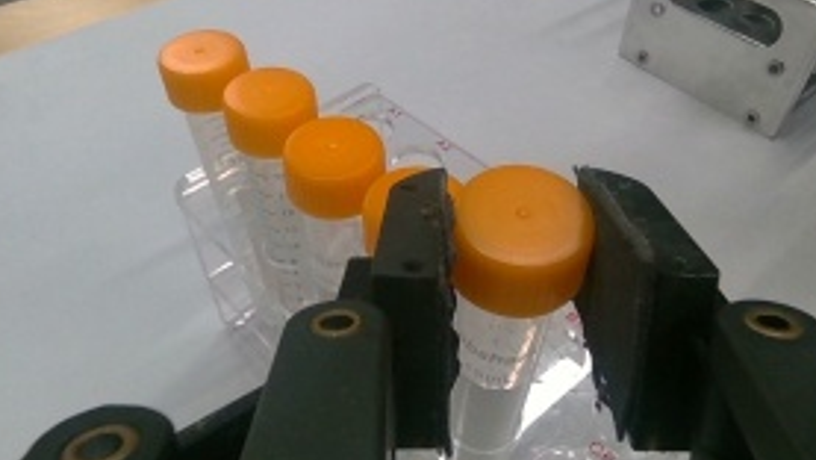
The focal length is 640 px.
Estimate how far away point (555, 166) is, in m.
0.309
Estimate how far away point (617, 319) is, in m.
0.087
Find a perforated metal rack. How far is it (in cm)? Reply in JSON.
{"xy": [743, 28], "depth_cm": 31.6}
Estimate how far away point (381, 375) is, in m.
0.064
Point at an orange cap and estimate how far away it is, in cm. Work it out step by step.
Pixel: (201, 60)
Edge pixels: (160, 70), (245, 70)
Apparent size = 245 - 160 = 85 px
Real size ≈ 1.9 cm
Distance from the camera = focal length * real size / apparent size = 640 * 1.9 / 85 = 14.3 cm
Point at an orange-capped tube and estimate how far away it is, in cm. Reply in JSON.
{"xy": [522, 234], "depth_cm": 9.6}
